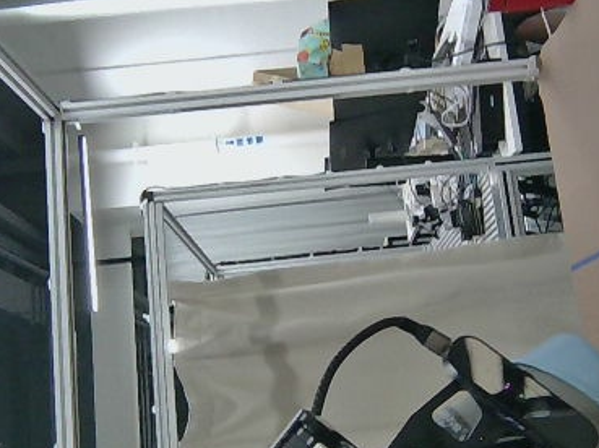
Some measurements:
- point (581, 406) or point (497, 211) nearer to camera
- That would be point (581, 406).
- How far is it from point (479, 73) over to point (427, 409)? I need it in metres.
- Roughly 1.08 meters.
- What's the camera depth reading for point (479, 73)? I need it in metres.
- It's roughly 1.40 meters from the lens.
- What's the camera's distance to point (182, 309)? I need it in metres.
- Its depth is about 1.96 meters.
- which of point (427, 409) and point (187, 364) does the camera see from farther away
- The farther one is point (187, 364).
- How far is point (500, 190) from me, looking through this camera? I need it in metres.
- The camera is 2.00 meters from point (500, 190).
